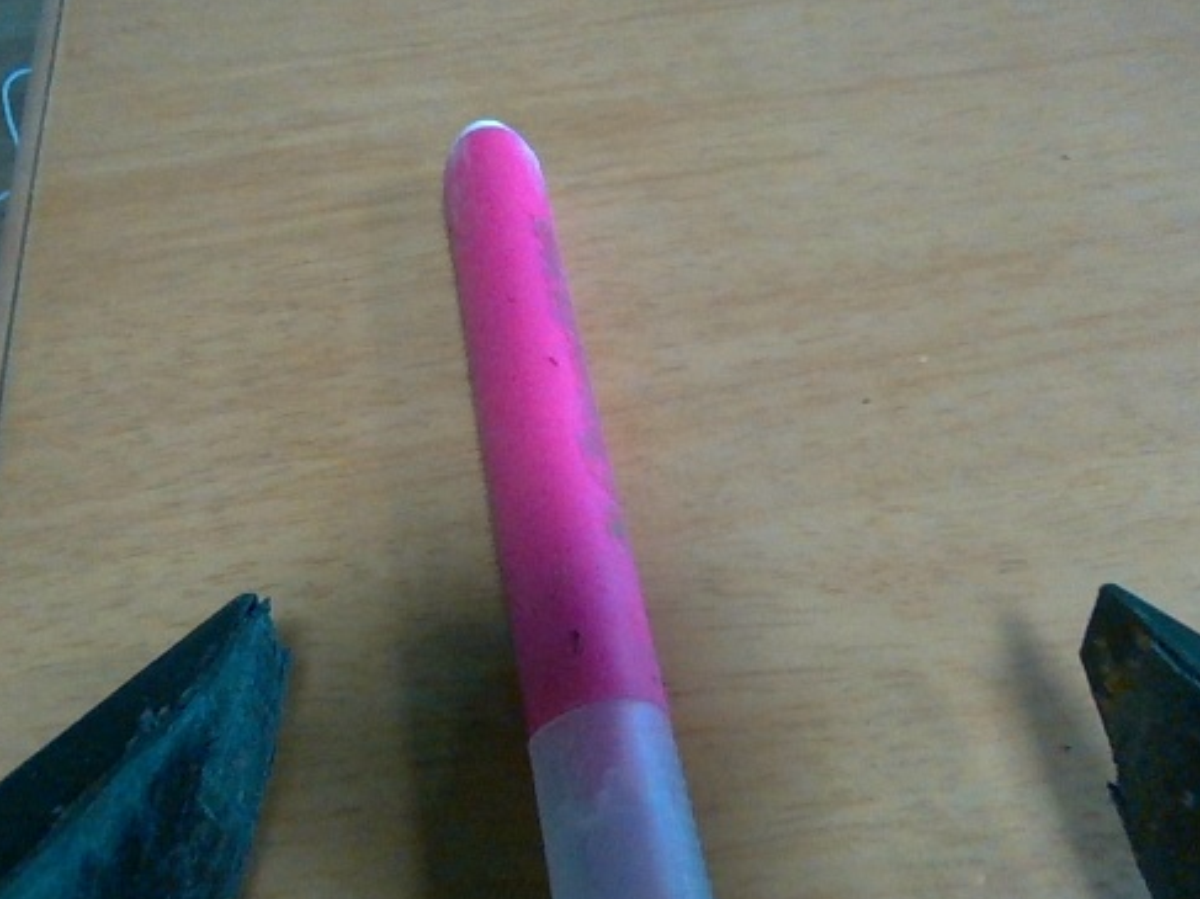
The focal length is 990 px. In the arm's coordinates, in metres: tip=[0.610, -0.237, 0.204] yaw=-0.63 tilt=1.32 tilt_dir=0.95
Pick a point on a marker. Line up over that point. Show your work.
Marker: at (553, 476)
Going straight down, the gripper lands at: (656, 665)
Offset right in the picture ≈ -0.011 m
Offset up in the picture ≈ 0.023 m
Picture right, in the arm's axes = (cos(yaw), sin(yaw)) = (cos(-0.63), sin(-0.63)) = (0.808, -0.589)
Picture up, in the arm's axes = (-sin(yaw), cos(yaw)) = (0.589, 0.808)
Move = offset right × picture right + offset up × picture up = -0.011 × (0.808, -0.589) + 0.023 × (0.589, 0.808) = (0.005, 0.025) m
Target = tip + move = (0.610, -0.237) + (0.005, 0.025) = (0.615, -0.212) m
Length of the move = √(0.005² + 0.025²) = 0.025 m
Lined up to begin with (within 0.02 m)? 0.025 ≥ 0.02, so no
